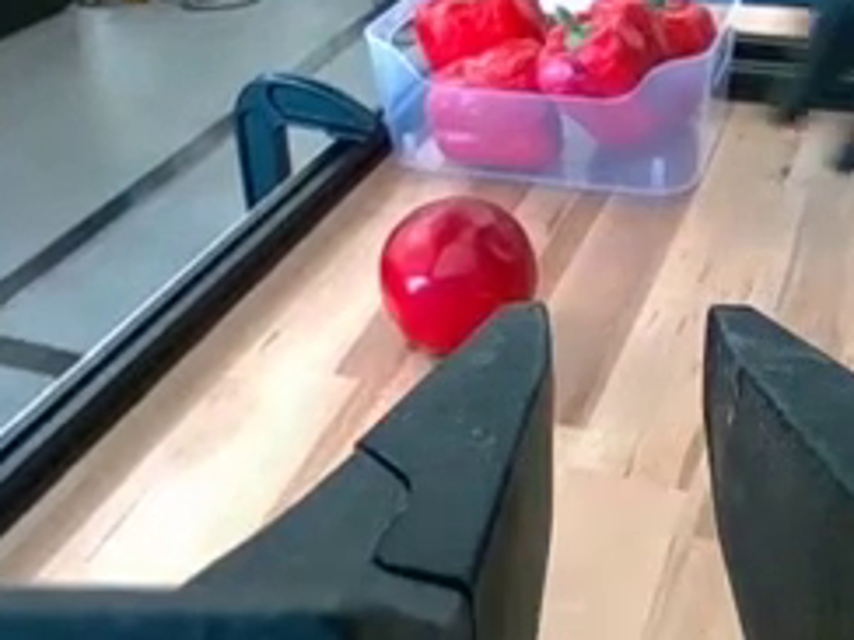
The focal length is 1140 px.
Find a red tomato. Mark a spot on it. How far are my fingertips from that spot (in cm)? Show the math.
Where the fingertips would meet: pixel (641, 366), depth ≈ 11.0 cm
Red tomato: pixel (453, 257), depth ≈ 47.3 cm
Ahead = object depth − fingertip depth = 47.3 − 11.0 = 36.3 cm
Right of the fingertips ≈ -4.4 cm
Down from the fingertips ≈ 1.8 cm
Distance = √(ahead² + right² + down²) = √(36.3² + (-4.4)² + 1.8²) = 36.6 cm
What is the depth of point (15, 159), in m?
2.718
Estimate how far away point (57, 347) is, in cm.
199.0
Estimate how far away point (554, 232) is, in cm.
58.6
